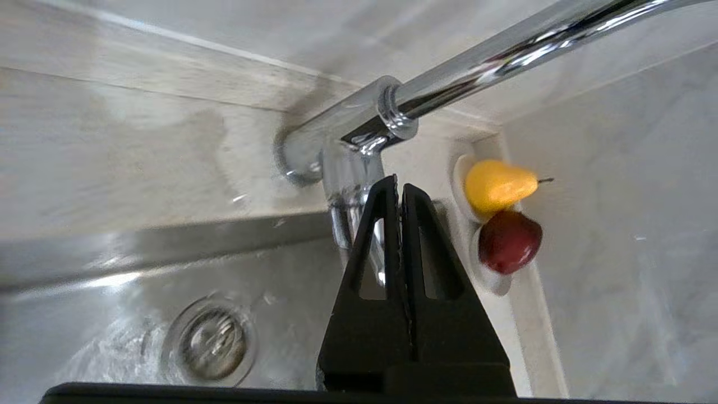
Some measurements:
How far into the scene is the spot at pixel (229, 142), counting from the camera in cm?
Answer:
28 cm or so.
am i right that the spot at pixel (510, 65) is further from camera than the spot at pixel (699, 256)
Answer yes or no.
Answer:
no
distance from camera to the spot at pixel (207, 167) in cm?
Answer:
It's 26 cm away.
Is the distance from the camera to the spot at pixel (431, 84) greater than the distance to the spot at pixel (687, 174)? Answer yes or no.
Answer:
no
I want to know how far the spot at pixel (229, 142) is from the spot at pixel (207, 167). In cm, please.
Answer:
It comes to 3 cm.
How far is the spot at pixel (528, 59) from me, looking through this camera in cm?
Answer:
Depth: 20 cm.
